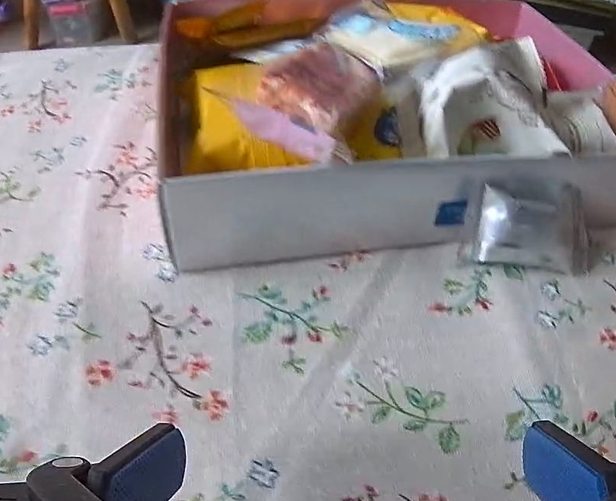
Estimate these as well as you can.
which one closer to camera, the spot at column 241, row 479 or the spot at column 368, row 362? The spot at column 241, row 479.
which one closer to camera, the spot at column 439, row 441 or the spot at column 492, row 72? The spot at column 439, row 441.
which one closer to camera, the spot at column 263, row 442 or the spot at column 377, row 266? The spot at column 263, row 442.
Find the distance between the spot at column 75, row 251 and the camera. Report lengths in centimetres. 23.8 centimeters.
